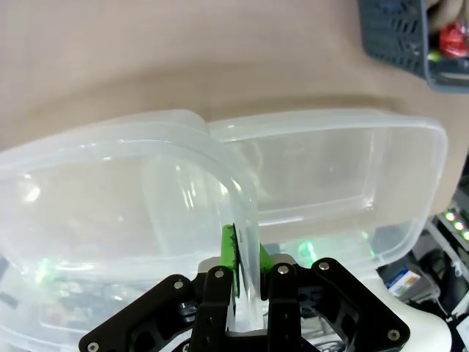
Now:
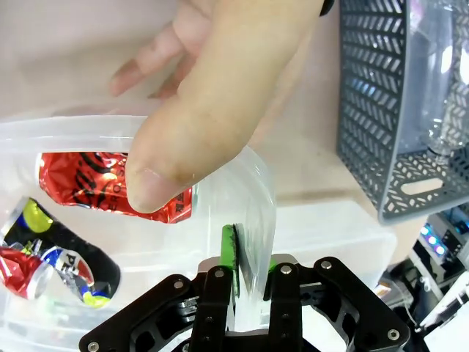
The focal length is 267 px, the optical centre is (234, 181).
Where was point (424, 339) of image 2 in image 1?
[457, 329]
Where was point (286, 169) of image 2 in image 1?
[310, 64]
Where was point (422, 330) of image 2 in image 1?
[454, 319]
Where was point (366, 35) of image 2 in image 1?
out of view
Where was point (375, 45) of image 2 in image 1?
out of view
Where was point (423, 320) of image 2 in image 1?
[454, 308]
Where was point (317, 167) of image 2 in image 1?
[344, 65]
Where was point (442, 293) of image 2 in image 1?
out of view
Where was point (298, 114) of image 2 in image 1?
[316, 1]
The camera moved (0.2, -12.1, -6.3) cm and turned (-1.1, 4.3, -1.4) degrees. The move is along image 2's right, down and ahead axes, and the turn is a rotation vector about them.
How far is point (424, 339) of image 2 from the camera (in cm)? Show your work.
In image 1: (457, 329)
Lens distortion: too large to triangulate
Estimated depth ≈ 108.1 cm
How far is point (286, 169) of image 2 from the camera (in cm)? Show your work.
In image 1: (310, 64)
Lens distortion: too large to triangulate
Estimated depth ≈ 34.1 cm
